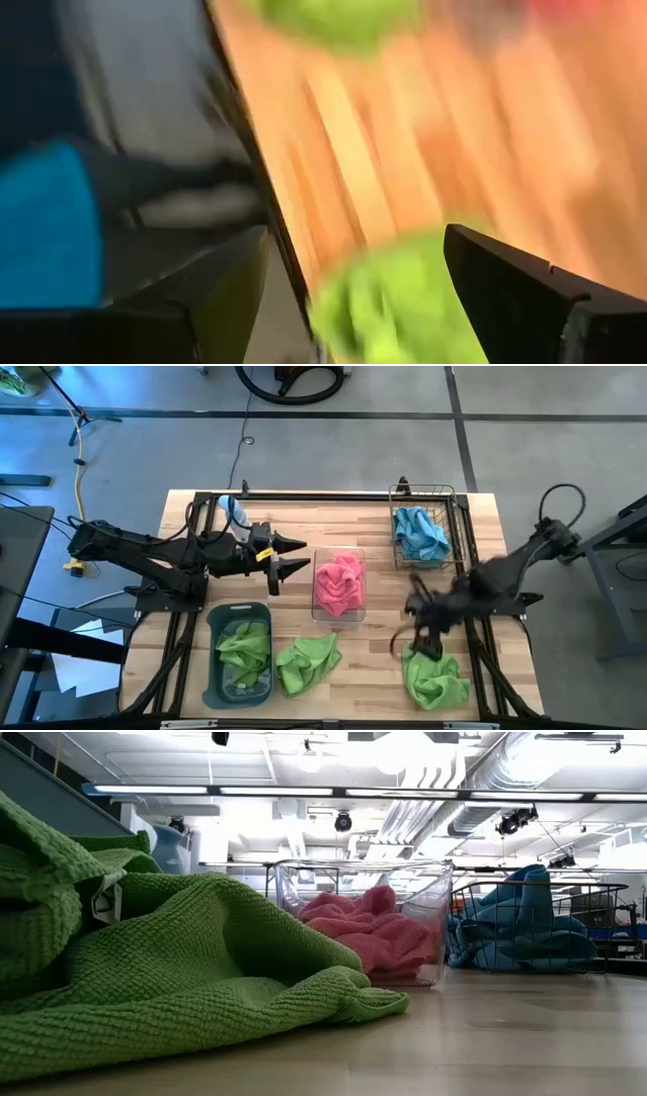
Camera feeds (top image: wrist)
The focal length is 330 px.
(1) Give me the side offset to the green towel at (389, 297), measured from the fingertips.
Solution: The lateral shift required before the jaws line up with the green towel at (389, 297) is 48 millimeters to the right.
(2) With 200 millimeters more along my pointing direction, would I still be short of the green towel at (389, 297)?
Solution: no
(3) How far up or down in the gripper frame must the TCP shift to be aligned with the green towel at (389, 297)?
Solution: The gripper's vertical error to the green towel at (389, 297), expressed in its own frame, is 164 millimeters down.
